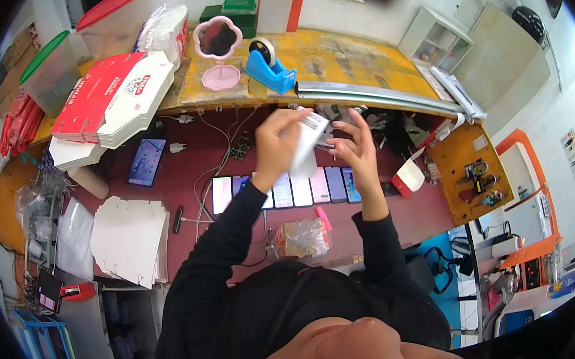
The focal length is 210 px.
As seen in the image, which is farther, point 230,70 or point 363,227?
point 230,70

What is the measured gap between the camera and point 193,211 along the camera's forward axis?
0.737m

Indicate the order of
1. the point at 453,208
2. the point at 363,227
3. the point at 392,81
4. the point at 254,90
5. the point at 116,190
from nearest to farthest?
the point at 363,227 → the point at 254,90 → the point at 392,81 → the point at 116,190 → the point at 453,208

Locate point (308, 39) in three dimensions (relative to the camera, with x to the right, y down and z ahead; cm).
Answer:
(7.0, -50.7, 63.0)

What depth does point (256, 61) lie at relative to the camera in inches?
17.78

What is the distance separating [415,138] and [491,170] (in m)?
0.475

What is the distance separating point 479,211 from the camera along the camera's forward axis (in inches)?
28.82

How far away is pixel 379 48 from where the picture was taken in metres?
0.701

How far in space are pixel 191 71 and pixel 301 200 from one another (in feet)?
2.010

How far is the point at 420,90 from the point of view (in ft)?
2.064

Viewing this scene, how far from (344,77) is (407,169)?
0.602 meters

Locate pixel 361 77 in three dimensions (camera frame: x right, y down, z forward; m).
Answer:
(0.231, -0.320, 0.571)

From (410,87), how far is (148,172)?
1.117m

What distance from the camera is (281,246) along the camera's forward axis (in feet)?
2.259

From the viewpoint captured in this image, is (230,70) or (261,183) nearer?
(261,183)

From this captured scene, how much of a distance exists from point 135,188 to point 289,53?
0.818 meters

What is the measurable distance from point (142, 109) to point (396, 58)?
0.929 meters

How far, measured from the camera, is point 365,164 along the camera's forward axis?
35.3 cm

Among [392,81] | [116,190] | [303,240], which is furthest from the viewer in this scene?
[116,190]

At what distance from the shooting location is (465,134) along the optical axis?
0.772 m

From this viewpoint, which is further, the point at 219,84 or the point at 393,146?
the point at 393,146

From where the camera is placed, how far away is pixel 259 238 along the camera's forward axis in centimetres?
74.1

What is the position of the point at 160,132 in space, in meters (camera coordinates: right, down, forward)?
(-0.617, -0.226, 0.858)
